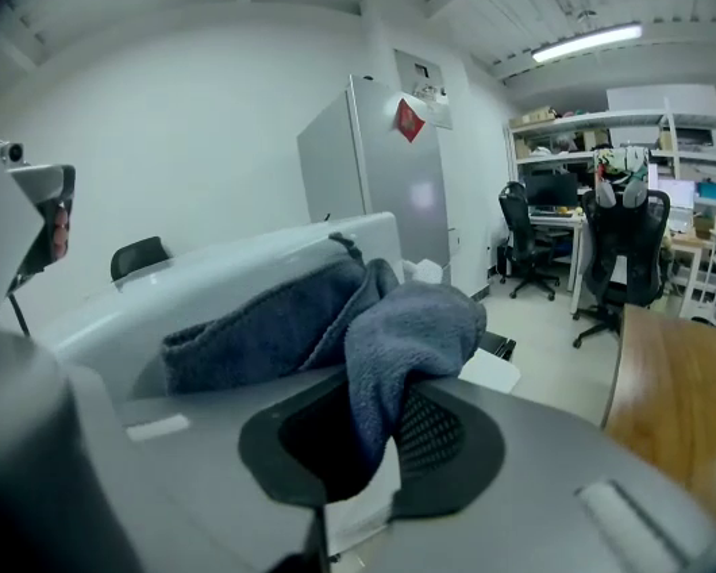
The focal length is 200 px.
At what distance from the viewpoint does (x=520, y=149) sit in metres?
1.759

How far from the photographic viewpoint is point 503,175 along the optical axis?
1.906m

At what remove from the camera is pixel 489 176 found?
1765 mm

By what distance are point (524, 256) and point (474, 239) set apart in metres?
0.522

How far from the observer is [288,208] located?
3.664ft

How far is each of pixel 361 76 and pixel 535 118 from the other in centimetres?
211.9

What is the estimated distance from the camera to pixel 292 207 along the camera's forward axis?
3.691 ft

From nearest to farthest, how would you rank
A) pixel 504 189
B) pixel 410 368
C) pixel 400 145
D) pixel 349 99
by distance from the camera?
pixel 410 368 < pixel 349 99 < pixel 400 145 < pixel 504 189

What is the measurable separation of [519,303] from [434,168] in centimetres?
156.6

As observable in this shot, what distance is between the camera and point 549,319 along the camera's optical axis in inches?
49.26

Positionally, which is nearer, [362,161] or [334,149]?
[362,161]

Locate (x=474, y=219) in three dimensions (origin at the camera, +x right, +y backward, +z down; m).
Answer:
(1.020, -1.541, -0.575)

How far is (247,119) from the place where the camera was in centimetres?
86.2

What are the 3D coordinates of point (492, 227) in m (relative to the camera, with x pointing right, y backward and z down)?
(1.517, -1.941, -0.645)

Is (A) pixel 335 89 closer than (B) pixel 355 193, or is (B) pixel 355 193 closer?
(B) pixel 355 193

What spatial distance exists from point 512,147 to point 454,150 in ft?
4.967

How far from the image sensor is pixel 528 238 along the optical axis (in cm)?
140.6

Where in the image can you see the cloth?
(403, 327)
